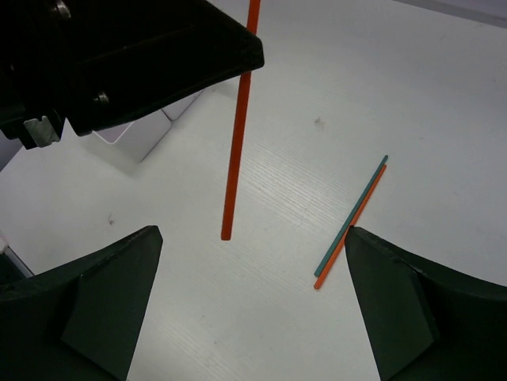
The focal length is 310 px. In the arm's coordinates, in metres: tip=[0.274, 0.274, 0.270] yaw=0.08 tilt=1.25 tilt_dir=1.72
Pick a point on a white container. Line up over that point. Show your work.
White container: pixel (135, 138)
Where the gripper would land: (301, 285)
Offset right in the picture ≈ -0.236 m
Offset up in the picture ≈ 0.216 m
Picture right, in the arm's axes = (cos(yaw), sin(yaw)) = (cos(0.08), sin(0.08)) = (0.997, 0.080)
Picture up, in the arm's axes = (-sin(yaw), cos(yaw)) = (-0.080, 0.997)
Move = offset right × picture right + offset up × picture up = -0.236 × (0.997, 0.080) + 0.216 × (-0.080, 0.997) = (-0.253, 0.196) m
Target = tip + move = (0.274, 0.274) + (-0.253, 0.196) = (0.021, 0.470) m
Distance to move = √((-0.253)² + 0.196²) = 0.320 m
Lined up to begin with (within 0.02 m)? 0.320 ≥ 0.02, so no
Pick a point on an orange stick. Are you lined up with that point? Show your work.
Orange stick: pixel (321, 279)
Where the gripper would land: (301, 285)
Offset right in the picture ≈ 0.023 m
Offset up in the picture ≈ 0.005 m
Picture right, in the arm's axes = (cos(yaw), sin(yaw)) = (cos(0.08), sin(0.08)) = (0.997, 0.080)
Picture up, in the arm's axes = (-sin(yaw), cos(yaw)) = (-0.080, 0.997)
Move = offset right × picture right + offset up × picture up = 0.023 × (0.997, 0.080) + 0.005 × (-0.080, 0.997) = (0.023, 0.007) m
Target = tip + move = (0.274, 0.274) + (0.023, 0.007) = (0.297, 0.281) m
Distance to move = √(0.023² + 0.007²) = 0.024 m
Lined up (within 0.02 m)? 0.024 ≥ 0.02, so no
